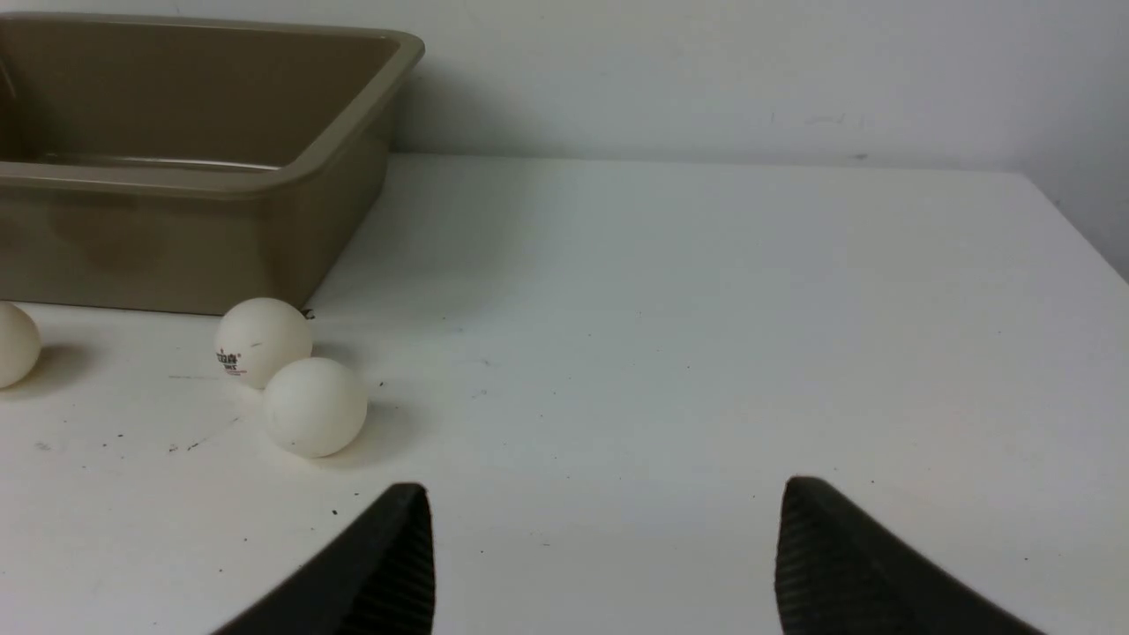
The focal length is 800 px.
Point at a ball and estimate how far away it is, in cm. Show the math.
Location: (265, 338)
Edges: (222, 365), (299, 312)
Apparent span = sqrt((299 - 222)**2 + (365 - 312)**2) = 93 px
True span ~ 3.9 cm
Distance from the camera = focal length * true span / apparent span = 800 * 3.9 / 93 = 33.5 cm
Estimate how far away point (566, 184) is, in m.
0.552
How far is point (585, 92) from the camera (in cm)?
56.3
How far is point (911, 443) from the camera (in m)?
0.353
